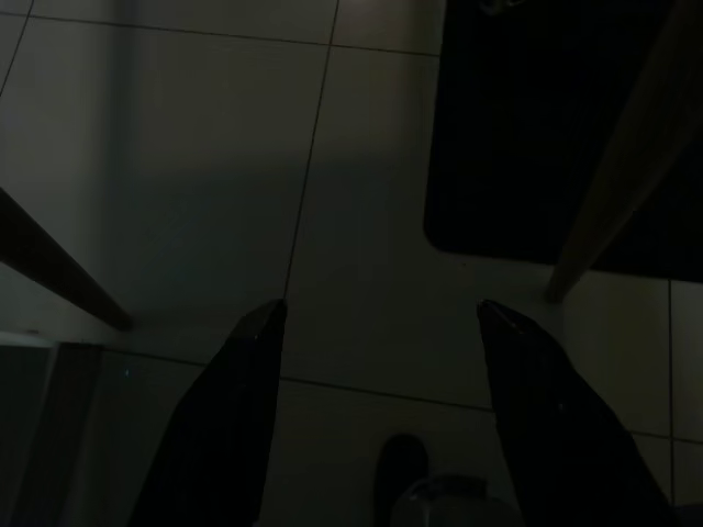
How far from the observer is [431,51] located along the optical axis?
84.2cm

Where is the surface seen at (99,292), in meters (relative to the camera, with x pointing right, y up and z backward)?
(-0.345, -0.037, -0.596)

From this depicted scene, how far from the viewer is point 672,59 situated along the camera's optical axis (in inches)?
10.02

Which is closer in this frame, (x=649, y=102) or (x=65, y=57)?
(x=649, y=102)

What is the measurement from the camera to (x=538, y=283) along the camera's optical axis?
0.726m

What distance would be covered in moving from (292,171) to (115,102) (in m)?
0.385

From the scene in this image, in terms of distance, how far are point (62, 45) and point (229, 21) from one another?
33.9 cm

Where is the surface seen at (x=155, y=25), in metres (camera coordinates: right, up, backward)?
(-0.396, 0.483, -0.876)

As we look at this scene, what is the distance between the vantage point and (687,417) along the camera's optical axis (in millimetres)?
667

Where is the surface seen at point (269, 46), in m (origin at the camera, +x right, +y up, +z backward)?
(-0.161, 0.428, -0.854)

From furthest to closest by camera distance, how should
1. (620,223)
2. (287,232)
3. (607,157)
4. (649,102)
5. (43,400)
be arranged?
(287,232) > (43,400) > (620,223) > (607,157) > (649,102)

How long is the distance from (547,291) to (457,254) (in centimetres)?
15.3

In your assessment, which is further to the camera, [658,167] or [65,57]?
[65,57]

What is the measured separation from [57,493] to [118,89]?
28.24 inches

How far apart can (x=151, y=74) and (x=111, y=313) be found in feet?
1.617

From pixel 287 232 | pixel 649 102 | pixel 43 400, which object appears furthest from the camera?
pixel 287 232

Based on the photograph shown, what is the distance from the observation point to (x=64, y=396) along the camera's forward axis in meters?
0.650

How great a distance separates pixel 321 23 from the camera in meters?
0.863

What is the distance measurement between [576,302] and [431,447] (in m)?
0.331

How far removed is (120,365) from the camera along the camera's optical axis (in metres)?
0.720

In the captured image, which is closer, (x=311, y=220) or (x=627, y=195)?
(x=627, y=195)

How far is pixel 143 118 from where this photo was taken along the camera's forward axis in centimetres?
83.8

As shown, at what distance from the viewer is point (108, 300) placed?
0.626 m
